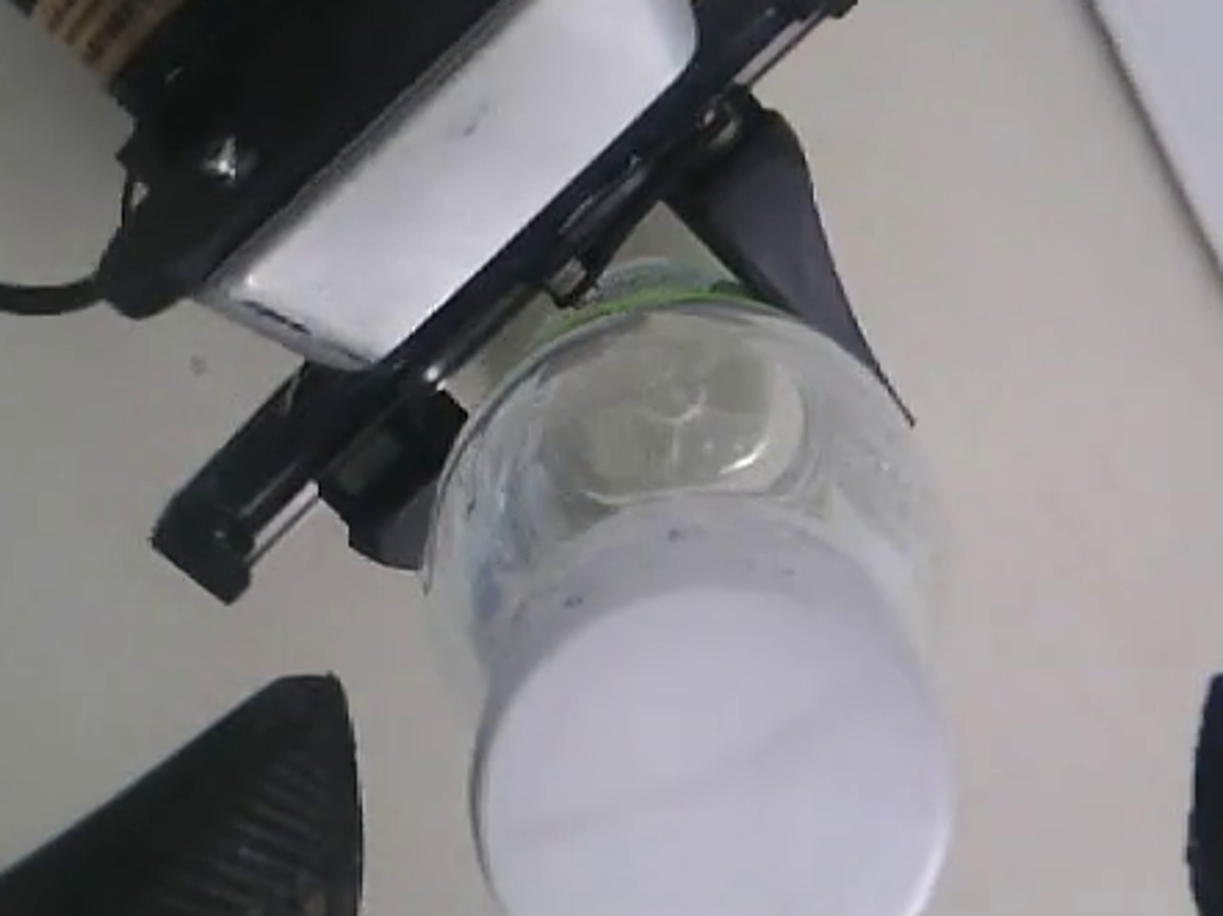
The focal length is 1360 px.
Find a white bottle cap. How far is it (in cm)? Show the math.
Position in the image: (718, 779)
Opposite edges: (519, 675), (919, 911)
Size in the image = √((919 - 519)² + (911 - 675)²) = 464 px
True size ≈ 4.1 cm
Distance = focal length · true size / size in the image = 1360 · 4.1 / 464 = 12.0 cm
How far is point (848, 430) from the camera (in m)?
0.171
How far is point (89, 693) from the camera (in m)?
0.329
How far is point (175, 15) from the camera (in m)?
0.228
